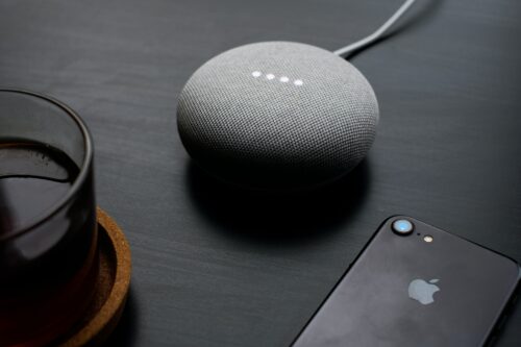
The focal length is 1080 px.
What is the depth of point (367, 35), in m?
0.648
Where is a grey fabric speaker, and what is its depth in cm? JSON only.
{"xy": [277, 115], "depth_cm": 50.8}
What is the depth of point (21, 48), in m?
0.628
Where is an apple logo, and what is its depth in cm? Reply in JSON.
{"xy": [423, 291], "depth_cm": 48.4}
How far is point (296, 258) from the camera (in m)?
0.503
